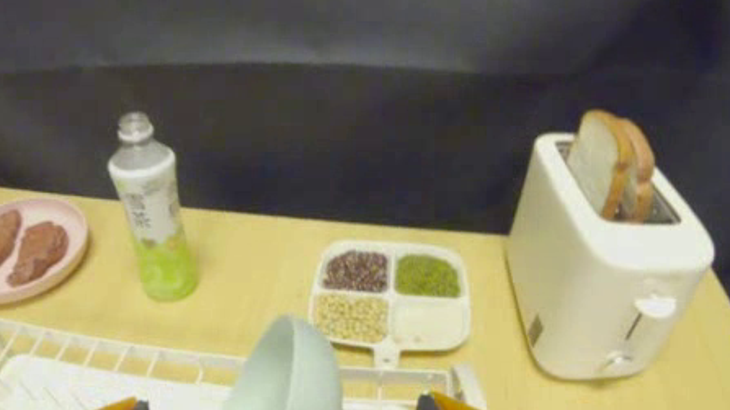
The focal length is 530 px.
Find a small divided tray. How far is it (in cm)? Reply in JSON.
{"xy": [392, 294], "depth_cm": 52.1}
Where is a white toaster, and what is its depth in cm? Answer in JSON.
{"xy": [601, 281], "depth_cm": 34.8}
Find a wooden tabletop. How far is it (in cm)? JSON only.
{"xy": [703, 404], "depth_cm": 34.9}
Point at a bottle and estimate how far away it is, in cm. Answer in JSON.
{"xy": [152, 208], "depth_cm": 46.7}
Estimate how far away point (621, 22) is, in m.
0.522
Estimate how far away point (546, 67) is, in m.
0.578
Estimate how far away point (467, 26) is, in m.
0.567
